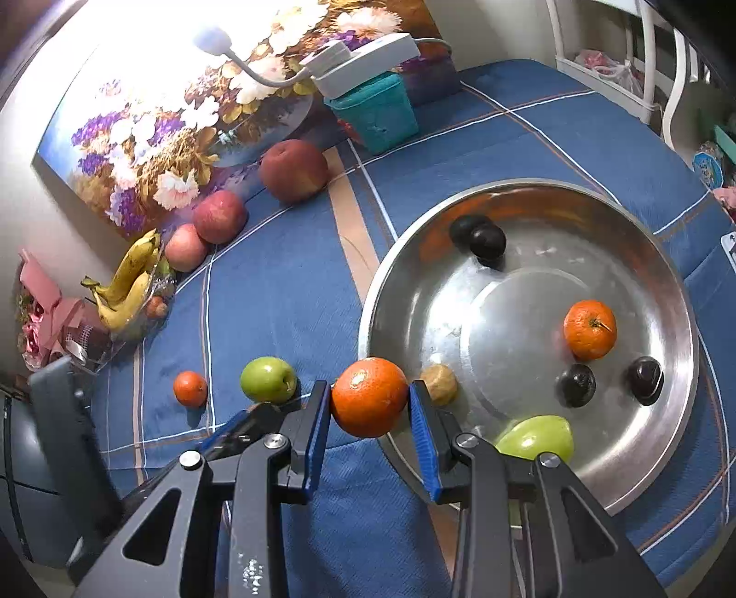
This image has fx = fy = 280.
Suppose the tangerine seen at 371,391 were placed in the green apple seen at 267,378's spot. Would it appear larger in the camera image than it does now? no
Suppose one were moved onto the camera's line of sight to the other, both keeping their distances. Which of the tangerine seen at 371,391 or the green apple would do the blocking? the tangerine
